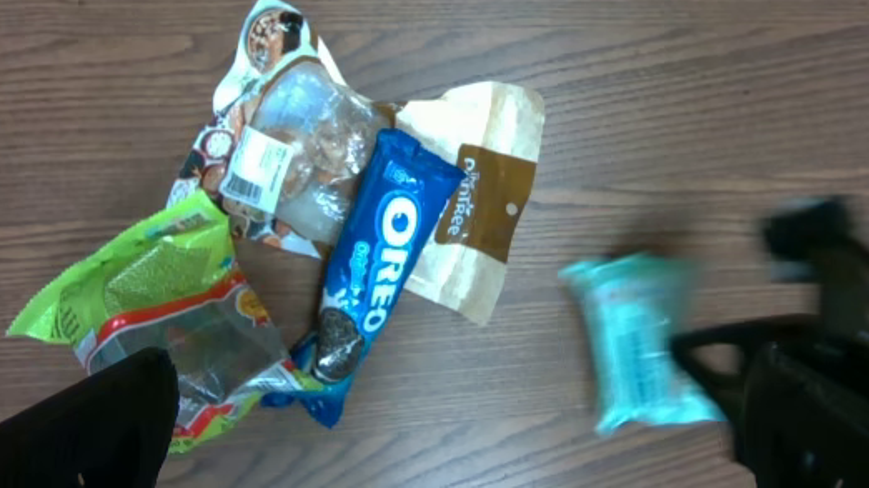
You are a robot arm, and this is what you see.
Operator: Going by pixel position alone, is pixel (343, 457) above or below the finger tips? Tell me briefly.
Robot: Pixel (343, 457) appears below the finger tips in the photo.
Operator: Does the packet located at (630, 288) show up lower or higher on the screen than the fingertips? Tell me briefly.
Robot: In the image, the packet located at (630, 288) appears higher than the fingertips.
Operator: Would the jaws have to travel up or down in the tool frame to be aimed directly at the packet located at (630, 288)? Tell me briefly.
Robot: Move down.
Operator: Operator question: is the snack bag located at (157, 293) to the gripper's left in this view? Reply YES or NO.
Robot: YES
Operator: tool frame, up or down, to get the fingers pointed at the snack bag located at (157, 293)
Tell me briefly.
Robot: It's down.
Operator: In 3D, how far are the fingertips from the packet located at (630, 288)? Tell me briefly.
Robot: Around 31.8cm to the packet located at (630, 288).
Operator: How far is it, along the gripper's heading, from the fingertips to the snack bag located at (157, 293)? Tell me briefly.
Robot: 18.2cm in the pointing direction.
